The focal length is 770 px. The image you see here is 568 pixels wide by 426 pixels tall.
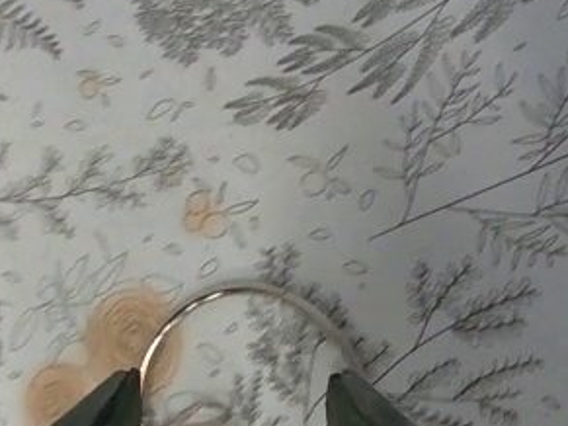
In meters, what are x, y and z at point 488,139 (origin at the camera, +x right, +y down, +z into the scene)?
(0.057, -0.020, 0.220)

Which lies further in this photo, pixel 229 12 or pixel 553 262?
pixel 229 12

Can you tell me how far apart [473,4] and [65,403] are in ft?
0.62

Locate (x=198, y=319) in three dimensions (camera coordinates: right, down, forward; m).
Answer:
(-0.029, 0.035, 0.251)

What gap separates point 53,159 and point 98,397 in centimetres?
17.2

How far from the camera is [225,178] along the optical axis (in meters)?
0.25

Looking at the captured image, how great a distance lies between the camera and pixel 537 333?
21.0 cm

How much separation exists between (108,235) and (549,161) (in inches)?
5.75

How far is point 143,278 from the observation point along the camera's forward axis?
10.26 inches

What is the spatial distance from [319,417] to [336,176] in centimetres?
7.4

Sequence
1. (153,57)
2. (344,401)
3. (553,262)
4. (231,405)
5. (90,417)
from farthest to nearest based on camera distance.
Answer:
(153,57) → (231,405) → (553,262) → (344,401) → (90,417)

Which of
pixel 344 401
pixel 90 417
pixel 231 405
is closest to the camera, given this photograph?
pixel 90 417

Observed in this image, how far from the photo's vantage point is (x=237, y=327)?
245 mm

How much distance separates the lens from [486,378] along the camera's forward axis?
21.4 cm

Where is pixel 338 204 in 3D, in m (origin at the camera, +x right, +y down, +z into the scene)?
(0.016, -0.002, 0.236)

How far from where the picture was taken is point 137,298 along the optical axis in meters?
0.26

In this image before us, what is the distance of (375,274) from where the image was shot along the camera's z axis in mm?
229

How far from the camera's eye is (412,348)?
0.730ft

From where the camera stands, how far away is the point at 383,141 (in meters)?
0.23

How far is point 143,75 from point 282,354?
108mm

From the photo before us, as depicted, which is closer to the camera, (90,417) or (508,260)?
(90,417)

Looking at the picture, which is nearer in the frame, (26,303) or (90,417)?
(90,417)
